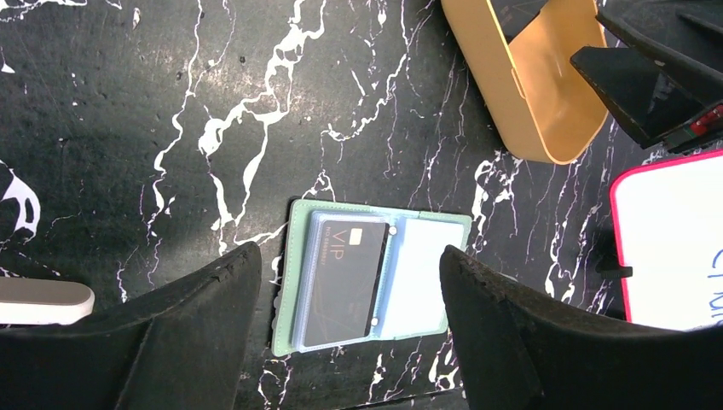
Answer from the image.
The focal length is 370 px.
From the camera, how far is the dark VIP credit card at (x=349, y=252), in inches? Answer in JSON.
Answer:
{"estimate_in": 9.6}
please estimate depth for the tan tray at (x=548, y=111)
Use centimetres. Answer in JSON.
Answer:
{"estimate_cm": 32.9}
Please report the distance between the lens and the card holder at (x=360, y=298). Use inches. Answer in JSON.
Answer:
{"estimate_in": 10.1}
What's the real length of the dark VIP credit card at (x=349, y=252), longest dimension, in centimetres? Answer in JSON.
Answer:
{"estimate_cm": 8.4}
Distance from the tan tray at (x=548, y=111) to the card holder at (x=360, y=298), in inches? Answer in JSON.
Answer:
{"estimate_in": 9.4}
